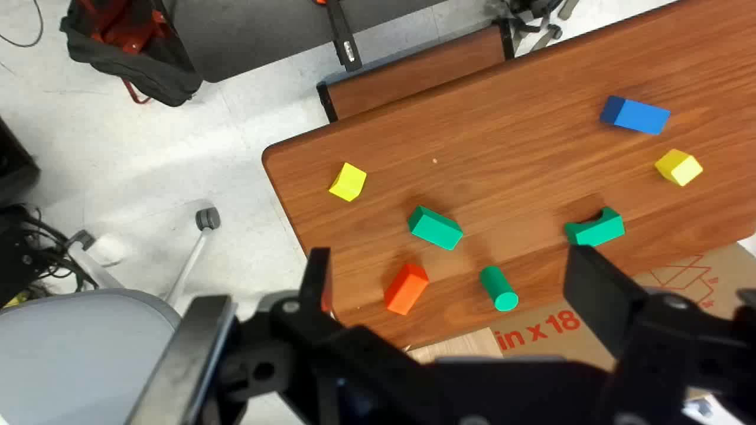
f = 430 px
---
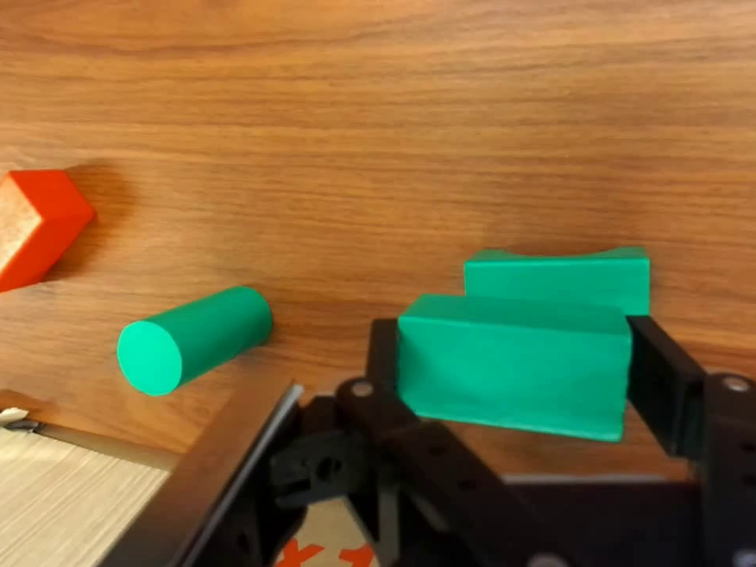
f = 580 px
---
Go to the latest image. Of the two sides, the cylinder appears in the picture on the left.
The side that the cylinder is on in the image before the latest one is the right.
